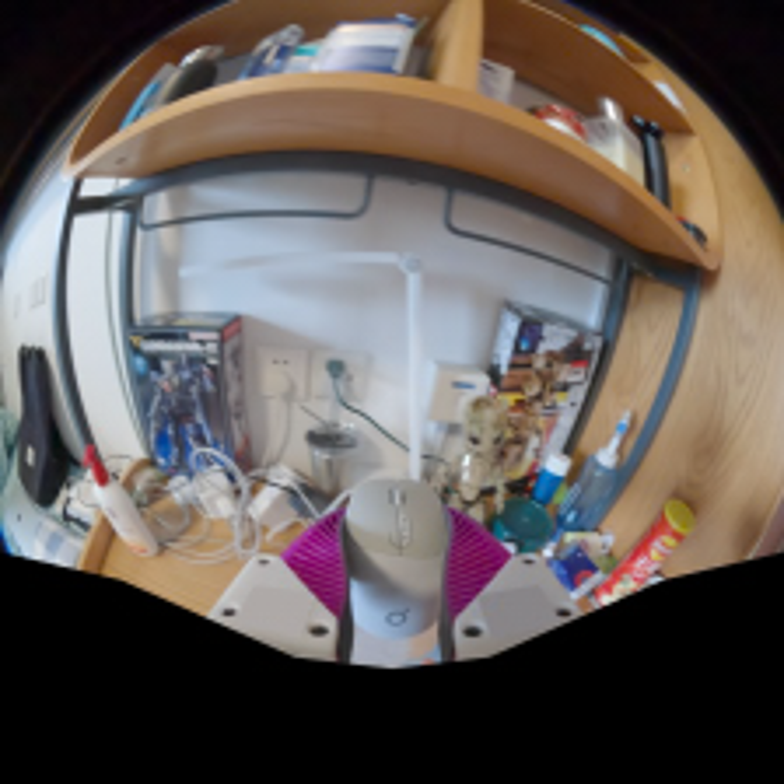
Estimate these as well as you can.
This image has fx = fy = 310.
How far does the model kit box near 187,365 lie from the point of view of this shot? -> 42.1 cm
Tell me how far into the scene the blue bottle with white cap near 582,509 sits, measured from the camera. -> 53.2 cm
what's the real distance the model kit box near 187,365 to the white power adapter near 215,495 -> 23.3 cm
